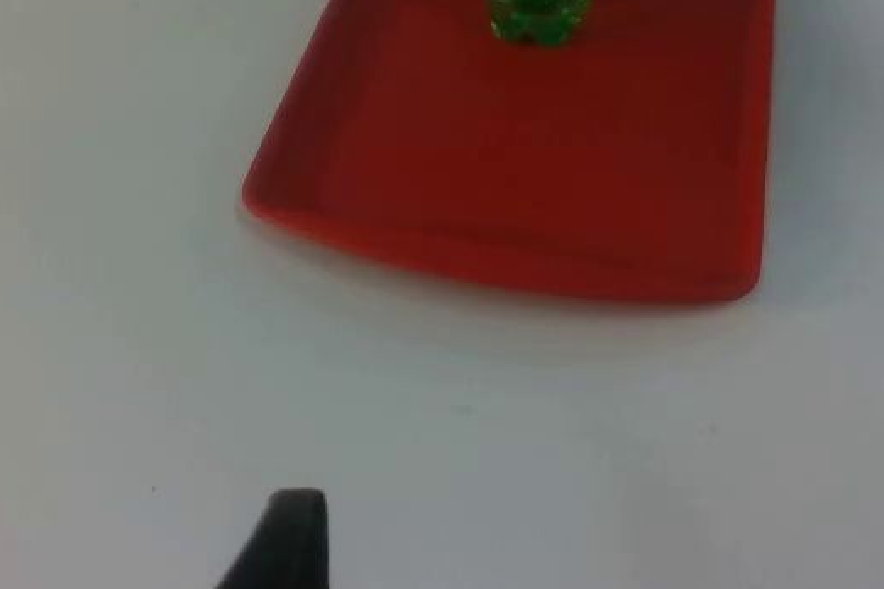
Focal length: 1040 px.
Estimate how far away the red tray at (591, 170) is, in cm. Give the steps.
Physical span: about 25.6 cm
Edge pixels: (304, 59), (769, 84)
Span in the image = sqrt((769 - 304)^2 + (84 - 59)^2) = 466 px
Depth = focal length * physical span / span in the image = 1040 * 25.6 / 466 = 57.1 cm
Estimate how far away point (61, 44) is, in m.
0.633
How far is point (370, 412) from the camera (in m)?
0.458
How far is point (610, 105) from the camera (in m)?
0.574
